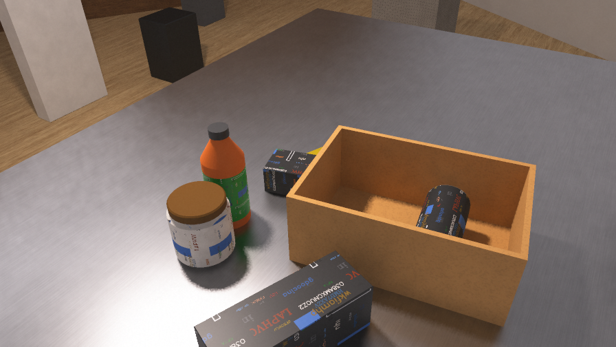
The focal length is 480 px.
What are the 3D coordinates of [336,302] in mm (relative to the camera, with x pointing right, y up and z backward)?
(33, -148, -550)

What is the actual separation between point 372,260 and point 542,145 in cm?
51.3

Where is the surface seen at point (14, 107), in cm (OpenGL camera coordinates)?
(-151.3, 33.9, -247.3)

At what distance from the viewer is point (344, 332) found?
0.582 m

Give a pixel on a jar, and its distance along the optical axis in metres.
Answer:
(201, 224), 0.648 metres

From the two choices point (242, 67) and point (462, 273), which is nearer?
point (462, 273)

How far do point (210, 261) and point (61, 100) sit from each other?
6.689 feet

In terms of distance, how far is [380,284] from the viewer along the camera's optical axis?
0.656 meters

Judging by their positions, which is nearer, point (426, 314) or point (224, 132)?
point (426, 314)

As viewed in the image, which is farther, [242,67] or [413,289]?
[242,67]

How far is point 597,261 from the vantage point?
2.278 ft

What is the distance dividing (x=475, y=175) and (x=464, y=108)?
15.26 inches

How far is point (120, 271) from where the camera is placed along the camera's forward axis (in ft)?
2.273

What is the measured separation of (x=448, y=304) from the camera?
2.049ft

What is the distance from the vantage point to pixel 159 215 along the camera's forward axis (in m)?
0.791

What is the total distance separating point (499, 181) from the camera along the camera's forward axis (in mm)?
713

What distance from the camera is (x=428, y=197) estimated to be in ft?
2.341

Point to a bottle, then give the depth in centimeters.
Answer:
(227, 171), 69.6 centimeters

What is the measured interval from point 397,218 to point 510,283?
0.771 feet
